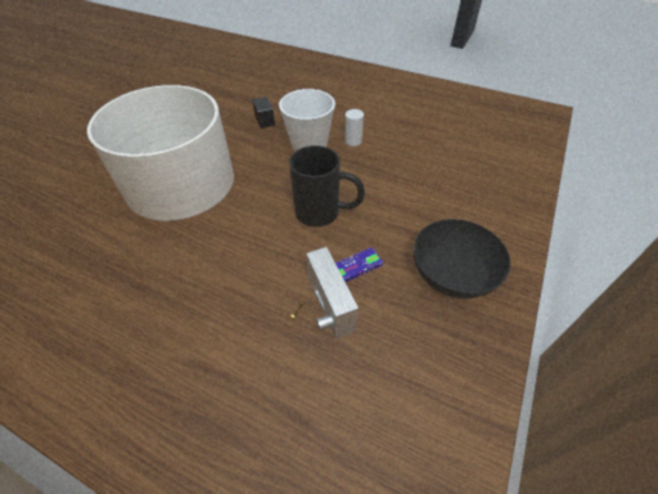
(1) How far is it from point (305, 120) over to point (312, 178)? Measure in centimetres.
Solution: 15.6
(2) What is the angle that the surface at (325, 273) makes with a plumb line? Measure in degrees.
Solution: 89
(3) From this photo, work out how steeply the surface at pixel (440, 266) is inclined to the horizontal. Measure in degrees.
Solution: 0
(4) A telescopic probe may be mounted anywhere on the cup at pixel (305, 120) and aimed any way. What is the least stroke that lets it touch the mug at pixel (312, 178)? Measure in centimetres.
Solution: 8.8
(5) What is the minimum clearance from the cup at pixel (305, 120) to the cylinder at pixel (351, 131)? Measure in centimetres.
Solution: 2.3
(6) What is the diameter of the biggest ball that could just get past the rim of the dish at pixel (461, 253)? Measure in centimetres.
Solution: 11.3
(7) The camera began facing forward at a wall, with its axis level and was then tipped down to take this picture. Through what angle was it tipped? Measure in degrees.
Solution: 51
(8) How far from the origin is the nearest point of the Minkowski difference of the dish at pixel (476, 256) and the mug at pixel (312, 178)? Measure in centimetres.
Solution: 8.9
